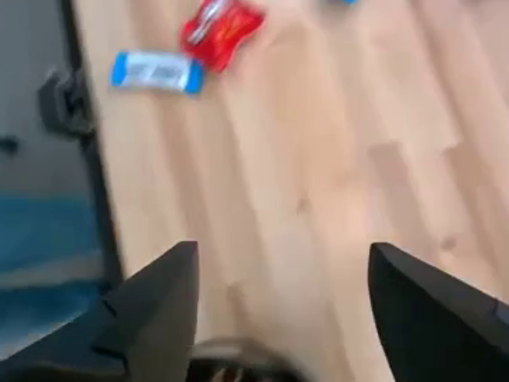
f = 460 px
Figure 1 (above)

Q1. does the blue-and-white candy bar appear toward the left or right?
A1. left

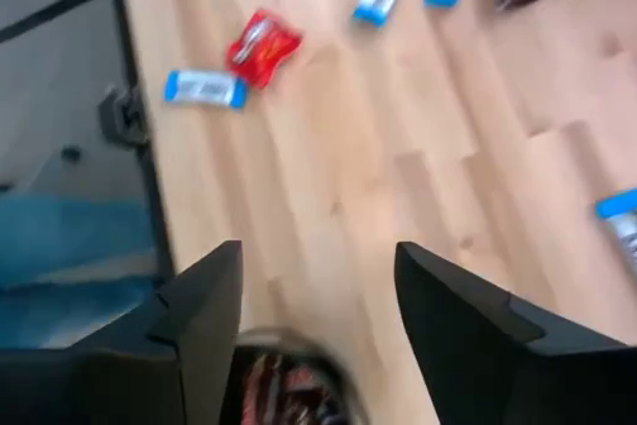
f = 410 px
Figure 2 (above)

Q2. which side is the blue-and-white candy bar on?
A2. left

